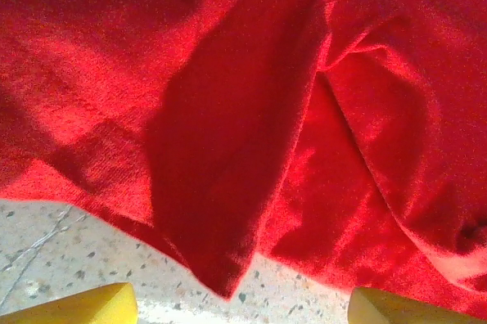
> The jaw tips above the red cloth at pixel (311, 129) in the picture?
No.
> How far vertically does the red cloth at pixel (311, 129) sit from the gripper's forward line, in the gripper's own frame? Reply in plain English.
3.5 cm up.
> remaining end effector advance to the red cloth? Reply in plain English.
Still 5.8 cm.
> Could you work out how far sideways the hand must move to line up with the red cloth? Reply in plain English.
I'd say 2.8 cm to the right.
